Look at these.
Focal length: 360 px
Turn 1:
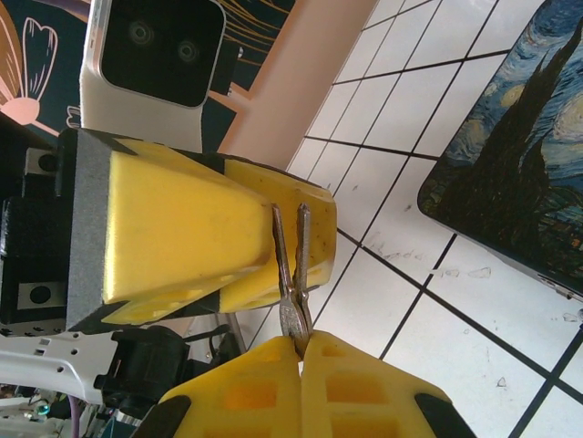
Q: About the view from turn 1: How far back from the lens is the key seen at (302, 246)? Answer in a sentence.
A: The key seen at (302, 246) has a depth from the camera of 3.7 inches.
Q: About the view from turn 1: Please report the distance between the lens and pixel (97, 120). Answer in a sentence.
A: Pixel (97, 120) has a depth from the camera of 4.8 inches.
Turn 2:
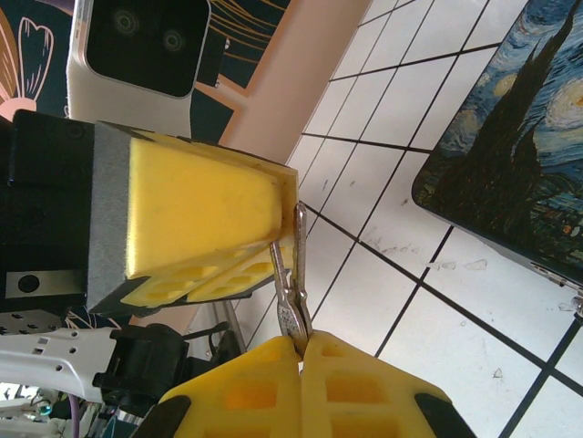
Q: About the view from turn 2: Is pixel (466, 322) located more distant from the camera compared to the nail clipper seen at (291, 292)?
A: yes
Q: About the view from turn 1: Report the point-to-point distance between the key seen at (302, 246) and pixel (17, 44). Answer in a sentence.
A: The distance from the key seen at (302, 246) to pixel (17, 44) is 26.4 inches.
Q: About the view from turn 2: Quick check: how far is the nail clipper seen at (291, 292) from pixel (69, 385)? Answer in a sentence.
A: The distance from the nail clipper seen at (291, 292) to pixel (69, 385) is 14.1 inches.
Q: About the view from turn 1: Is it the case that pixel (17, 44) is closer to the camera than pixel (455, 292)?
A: no
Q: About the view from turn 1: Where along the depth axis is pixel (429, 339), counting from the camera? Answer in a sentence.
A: The camera depth at pixel (429, 339) is 9.5 inches.
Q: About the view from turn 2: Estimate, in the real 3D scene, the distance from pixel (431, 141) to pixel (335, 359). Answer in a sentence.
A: Measured point to point, pixel (431, 141) and pixel (335, 359) are 11.3 inches apart.
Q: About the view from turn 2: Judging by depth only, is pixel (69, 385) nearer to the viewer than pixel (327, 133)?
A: yes
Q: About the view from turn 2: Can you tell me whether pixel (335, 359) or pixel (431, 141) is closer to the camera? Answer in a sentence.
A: When pixel (335, 359) and pixel (431, 141) are compared by distance to the camera, the closer is pixel (335, 359).
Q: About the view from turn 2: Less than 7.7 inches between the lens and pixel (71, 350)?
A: no
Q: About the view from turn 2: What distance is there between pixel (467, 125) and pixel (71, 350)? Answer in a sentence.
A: The direct distance between pixel (467, 125) and pixel (71, 350) works out to 15.8 inches.
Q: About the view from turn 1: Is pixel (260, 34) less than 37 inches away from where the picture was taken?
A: yes
